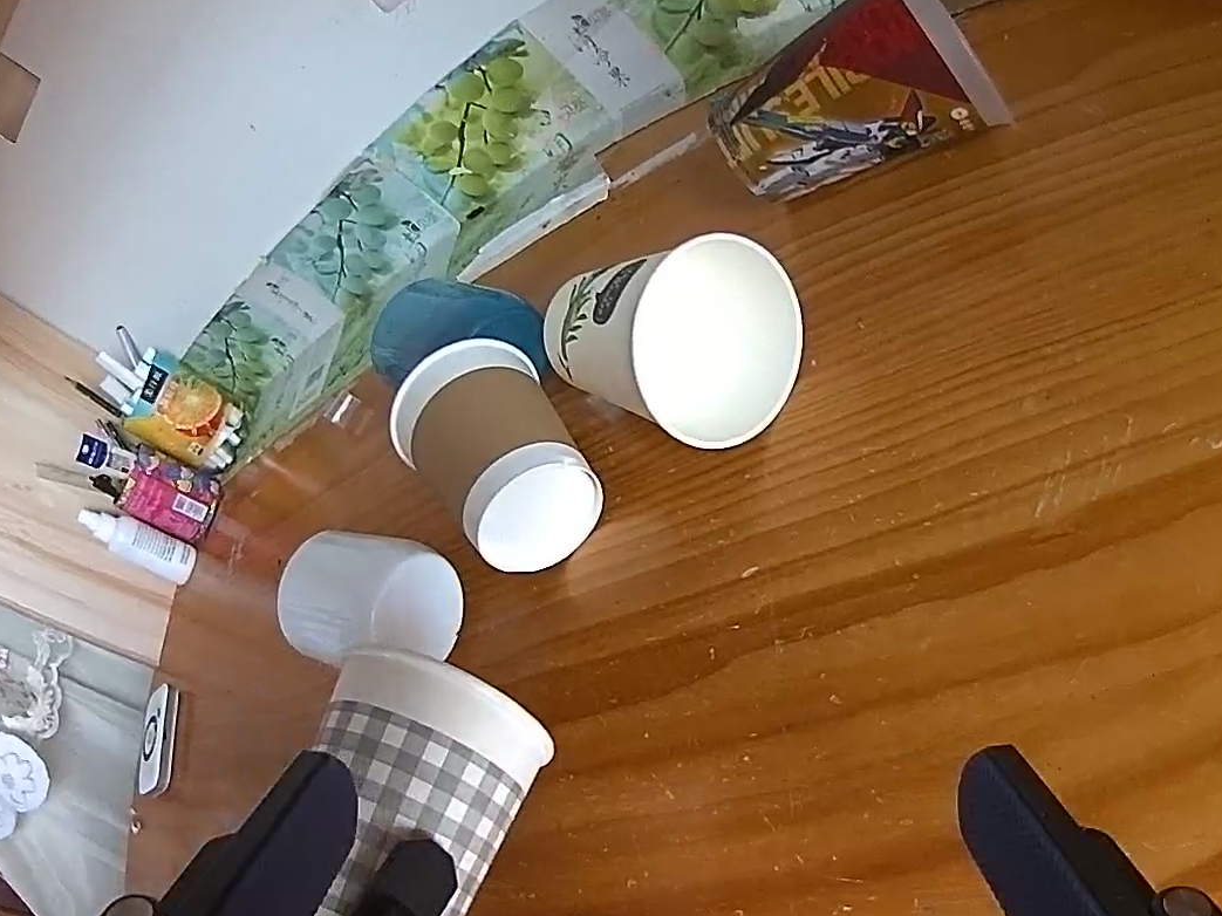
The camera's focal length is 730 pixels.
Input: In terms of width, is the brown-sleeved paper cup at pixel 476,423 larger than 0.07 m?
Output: No.
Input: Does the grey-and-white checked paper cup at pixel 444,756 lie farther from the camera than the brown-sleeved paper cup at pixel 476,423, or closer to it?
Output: Closer.
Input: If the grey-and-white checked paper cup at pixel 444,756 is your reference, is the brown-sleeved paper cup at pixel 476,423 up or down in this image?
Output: Up.
